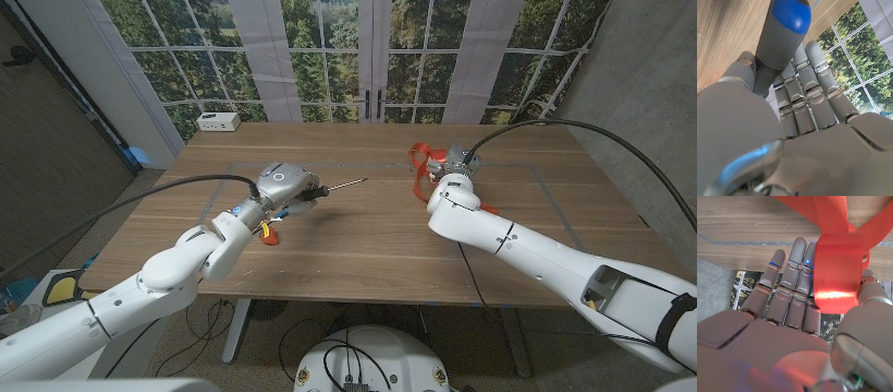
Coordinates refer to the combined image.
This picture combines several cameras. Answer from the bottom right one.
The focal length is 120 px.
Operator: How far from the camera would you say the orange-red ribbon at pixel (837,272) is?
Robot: approximately 9.3 cm
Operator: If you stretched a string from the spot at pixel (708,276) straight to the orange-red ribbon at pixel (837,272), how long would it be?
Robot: approximately 65.6 cm
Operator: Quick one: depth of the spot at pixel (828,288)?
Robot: approximately 9.8 cm
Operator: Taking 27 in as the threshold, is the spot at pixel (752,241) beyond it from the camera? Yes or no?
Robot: no
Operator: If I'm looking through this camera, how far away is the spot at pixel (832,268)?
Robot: approximately 9.5 cm
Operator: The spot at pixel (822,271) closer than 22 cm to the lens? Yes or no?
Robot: yes
